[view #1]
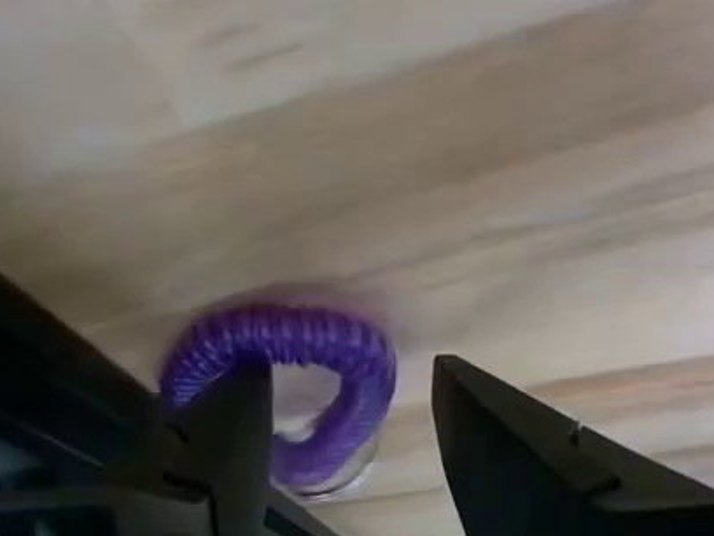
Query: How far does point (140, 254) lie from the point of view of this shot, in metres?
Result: Around 0.084 m
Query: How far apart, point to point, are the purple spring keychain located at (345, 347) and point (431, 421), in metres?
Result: Around 0.061 m
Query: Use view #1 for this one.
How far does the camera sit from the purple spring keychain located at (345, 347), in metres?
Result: Around 0.095 m
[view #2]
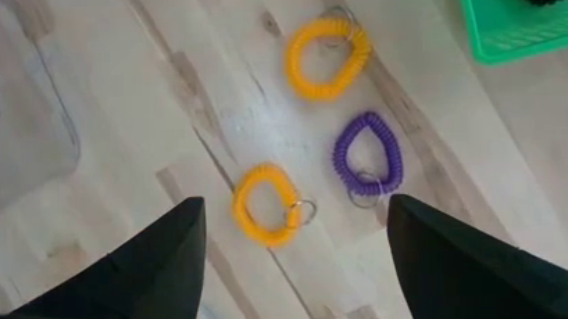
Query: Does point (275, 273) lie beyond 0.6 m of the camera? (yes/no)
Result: No
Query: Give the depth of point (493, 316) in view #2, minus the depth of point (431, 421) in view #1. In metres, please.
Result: -0.077 m
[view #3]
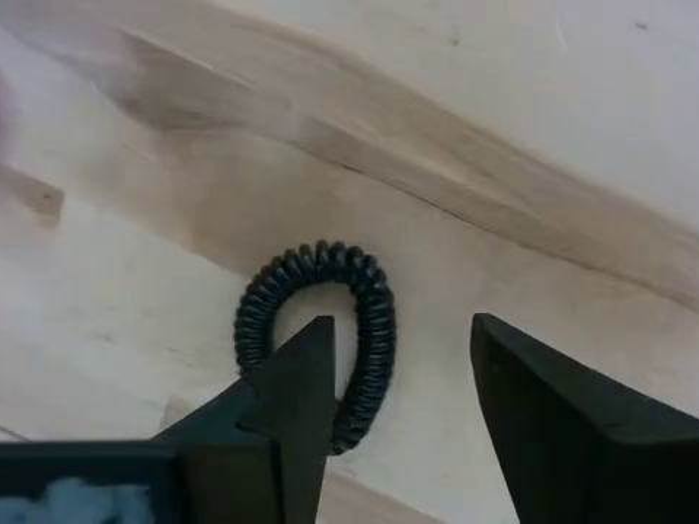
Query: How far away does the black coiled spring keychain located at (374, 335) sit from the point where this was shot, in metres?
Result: Around 0.120 m
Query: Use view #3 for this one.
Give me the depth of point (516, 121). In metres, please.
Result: Around 0.102 m
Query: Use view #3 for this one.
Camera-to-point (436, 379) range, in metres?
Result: Around 0.123 m
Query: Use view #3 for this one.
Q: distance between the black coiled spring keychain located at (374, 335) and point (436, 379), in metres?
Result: Around 0.021 m
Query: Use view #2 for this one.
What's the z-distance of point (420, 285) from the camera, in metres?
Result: Around 0.093 m
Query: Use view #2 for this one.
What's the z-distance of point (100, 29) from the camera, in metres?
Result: Around 0.311 m
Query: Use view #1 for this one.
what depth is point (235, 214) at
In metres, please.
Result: Around 0.079 m
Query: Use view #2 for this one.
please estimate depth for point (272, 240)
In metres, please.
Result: Around 0.320 m
